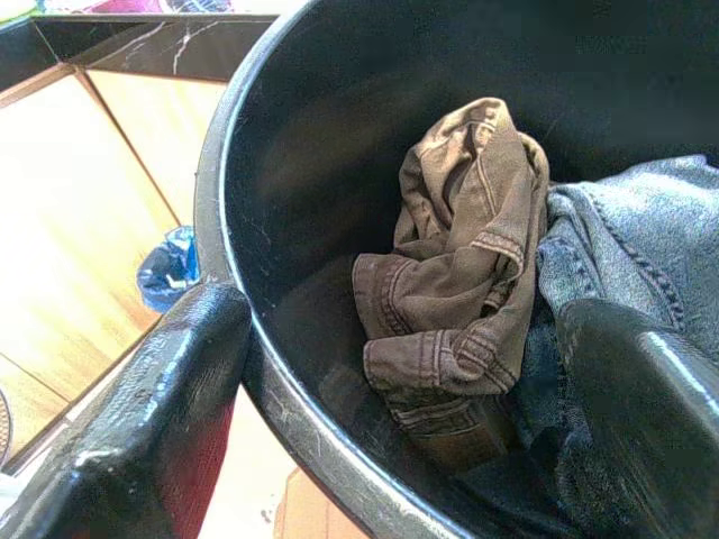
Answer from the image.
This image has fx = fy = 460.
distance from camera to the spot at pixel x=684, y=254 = 25 centimeters.
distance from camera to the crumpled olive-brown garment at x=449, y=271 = 23 centimeters.
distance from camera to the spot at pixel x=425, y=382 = 20 centimeters.
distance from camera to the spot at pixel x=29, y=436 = 97 centimeters.
